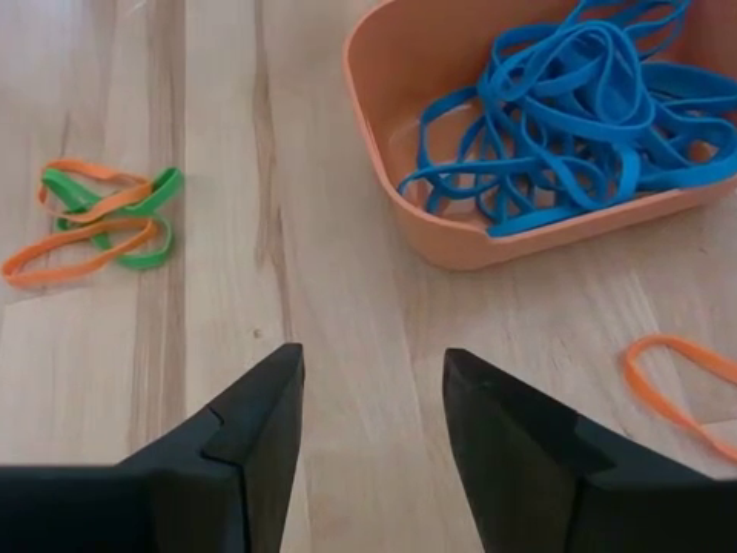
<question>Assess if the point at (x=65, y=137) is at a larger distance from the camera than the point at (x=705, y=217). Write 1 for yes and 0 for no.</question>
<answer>1</answer>
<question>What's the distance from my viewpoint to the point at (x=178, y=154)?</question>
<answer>Somewhere near 25.0 centimeters.</answer>
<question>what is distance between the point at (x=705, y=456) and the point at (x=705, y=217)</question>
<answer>It comes to 9.3 centimeters.</answer>
